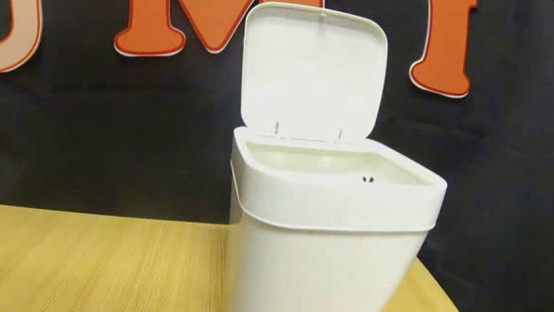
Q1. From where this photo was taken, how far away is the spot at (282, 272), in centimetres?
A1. Roughly 23 centimetres

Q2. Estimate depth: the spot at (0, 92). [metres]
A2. Roughly 0.42 metres

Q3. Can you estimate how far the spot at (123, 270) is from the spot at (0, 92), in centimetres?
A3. Roughly 46 centimetres

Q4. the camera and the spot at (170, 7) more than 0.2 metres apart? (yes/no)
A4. Yes

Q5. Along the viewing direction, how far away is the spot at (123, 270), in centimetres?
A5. Roughly 41 centimetres

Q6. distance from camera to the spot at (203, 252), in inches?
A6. Roughly 20 inches

